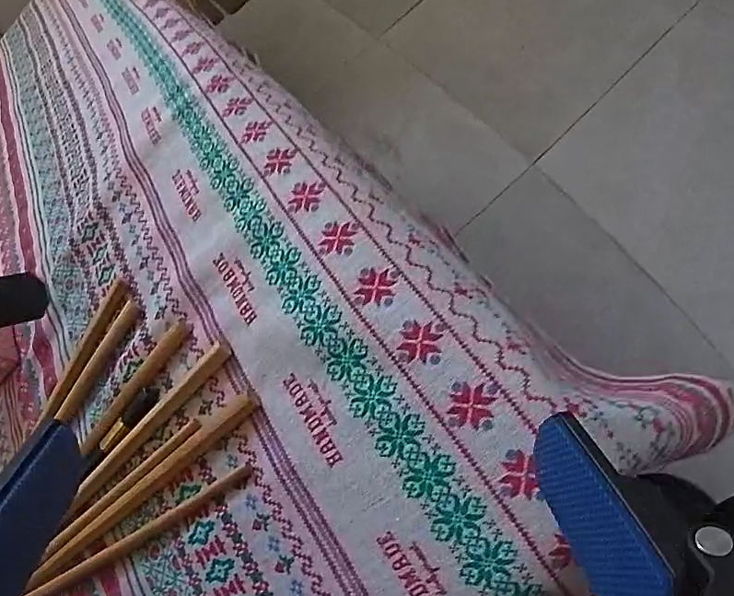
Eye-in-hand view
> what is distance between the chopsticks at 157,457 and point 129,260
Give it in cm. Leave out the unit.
11.2
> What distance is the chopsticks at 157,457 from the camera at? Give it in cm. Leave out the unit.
23.0
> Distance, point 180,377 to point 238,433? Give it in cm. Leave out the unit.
4.4
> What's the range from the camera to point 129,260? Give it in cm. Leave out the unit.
28.5
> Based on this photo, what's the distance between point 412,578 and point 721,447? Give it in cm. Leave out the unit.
35.7
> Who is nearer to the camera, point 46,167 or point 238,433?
point 238,433
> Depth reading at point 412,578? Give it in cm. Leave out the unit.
16.5
